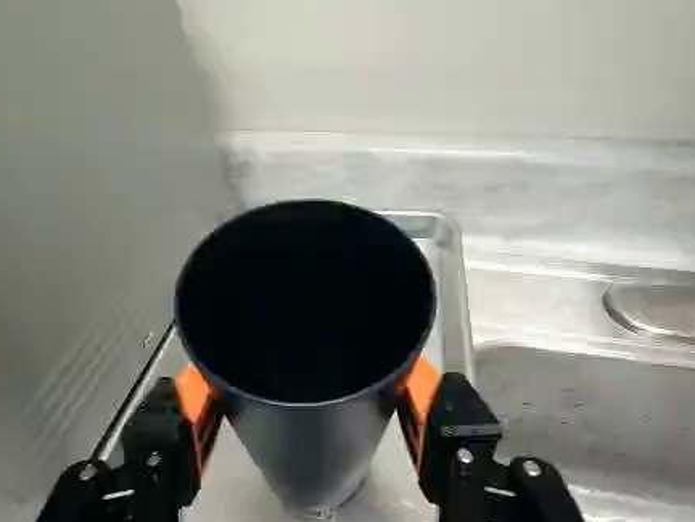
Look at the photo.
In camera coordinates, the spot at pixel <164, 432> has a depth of 114 mm.
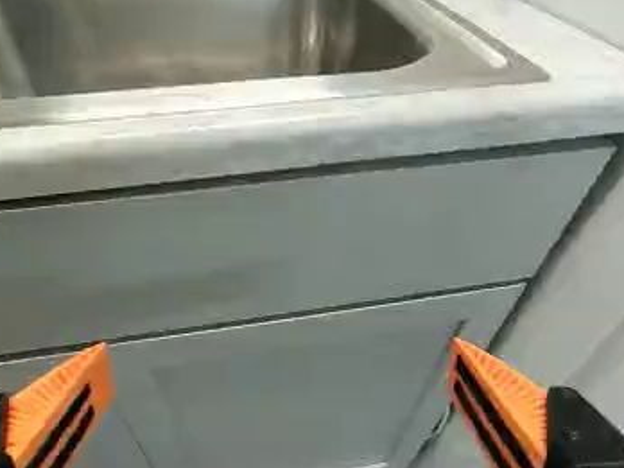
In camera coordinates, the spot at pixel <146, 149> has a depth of 261 mm.
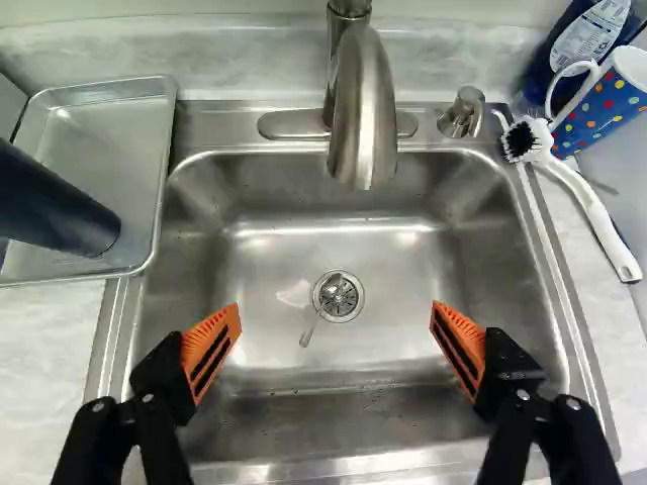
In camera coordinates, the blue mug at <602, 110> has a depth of 304 mm.
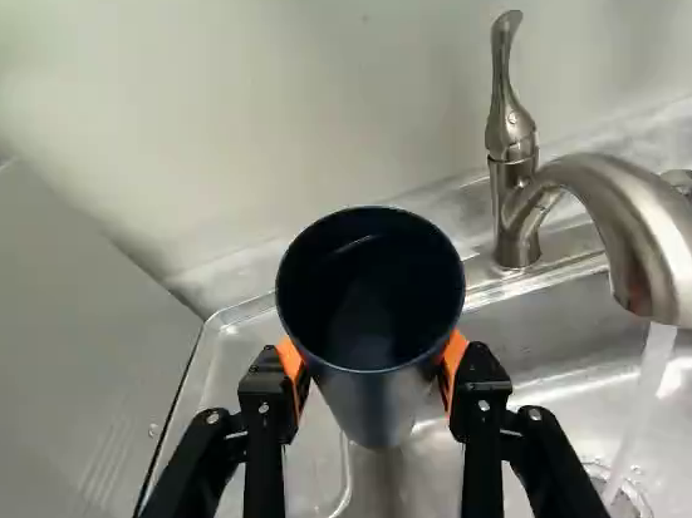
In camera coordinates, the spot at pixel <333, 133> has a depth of 389 mm.
